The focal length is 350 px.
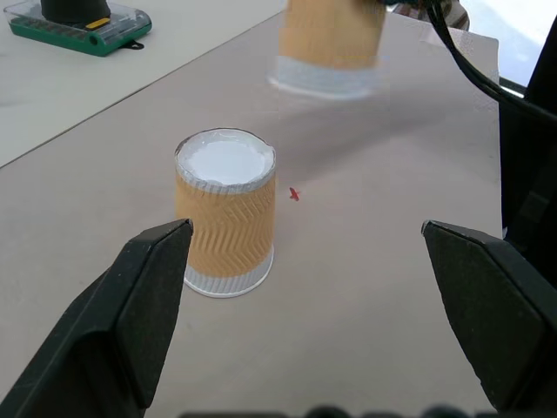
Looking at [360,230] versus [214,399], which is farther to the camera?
[360,230]

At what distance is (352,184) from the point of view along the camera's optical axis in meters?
0.30

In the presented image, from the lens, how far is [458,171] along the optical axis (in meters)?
0.33

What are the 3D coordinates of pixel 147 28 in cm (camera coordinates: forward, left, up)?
(47.6, 18.5, 25.2)

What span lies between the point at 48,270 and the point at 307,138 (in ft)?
0.79

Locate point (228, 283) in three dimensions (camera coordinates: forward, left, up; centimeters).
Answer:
(20.7, 3.1, -4.5)

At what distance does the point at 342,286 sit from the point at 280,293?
0.135ft

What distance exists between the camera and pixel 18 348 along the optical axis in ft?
0.58

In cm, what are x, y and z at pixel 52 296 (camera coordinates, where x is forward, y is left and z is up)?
(19.9, 13.3, -5.1)

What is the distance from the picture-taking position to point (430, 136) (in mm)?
371

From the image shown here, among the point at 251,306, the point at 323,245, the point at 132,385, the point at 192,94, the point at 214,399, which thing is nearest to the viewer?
the point at 132,385

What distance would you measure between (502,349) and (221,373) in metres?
0.15

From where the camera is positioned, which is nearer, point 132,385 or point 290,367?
point 132,385

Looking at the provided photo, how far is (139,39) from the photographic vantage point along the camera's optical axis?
1.543 feet

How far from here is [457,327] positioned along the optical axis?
0.280ft

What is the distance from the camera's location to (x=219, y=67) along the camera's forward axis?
43.6 cm

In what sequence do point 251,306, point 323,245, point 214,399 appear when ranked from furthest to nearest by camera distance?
point 323,245, point 251,306, point 214,399

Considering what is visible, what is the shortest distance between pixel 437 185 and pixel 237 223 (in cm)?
21.0

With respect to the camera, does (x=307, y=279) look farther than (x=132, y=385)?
Yes

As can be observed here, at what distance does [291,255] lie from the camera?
0.784 feet

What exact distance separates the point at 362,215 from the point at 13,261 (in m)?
0.24

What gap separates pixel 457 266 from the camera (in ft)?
0.28

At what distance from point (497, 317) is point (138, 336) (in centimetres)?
7.1
